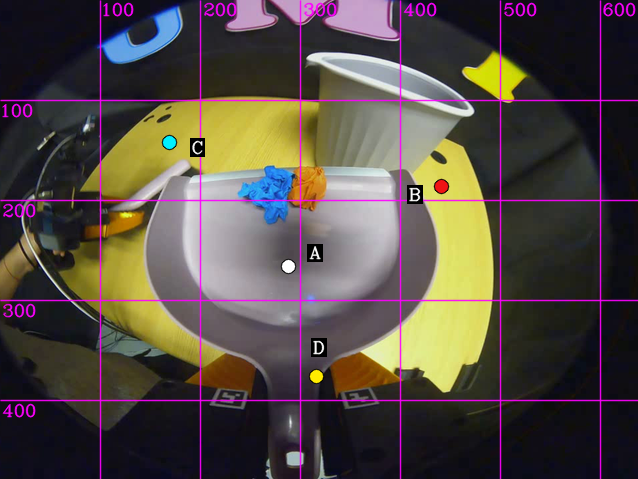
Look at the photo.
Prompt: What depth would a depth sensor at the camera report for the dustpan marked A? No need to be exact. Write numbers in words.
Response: Sixteen centimetres.

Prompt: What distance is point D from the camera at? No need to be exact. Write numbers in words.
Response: Nine centimetres.

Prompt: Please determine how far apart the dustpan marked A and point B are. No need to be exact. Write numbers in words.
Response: Forty centimetres.

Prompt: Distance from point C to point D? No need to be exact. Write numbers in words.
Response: Sixty-four centimetres.

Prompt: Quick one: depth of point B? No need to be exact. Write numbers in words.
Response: Thirty-nine centimetres.

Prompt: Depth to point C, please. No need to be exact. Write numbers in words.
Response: Forty-two centimetres.

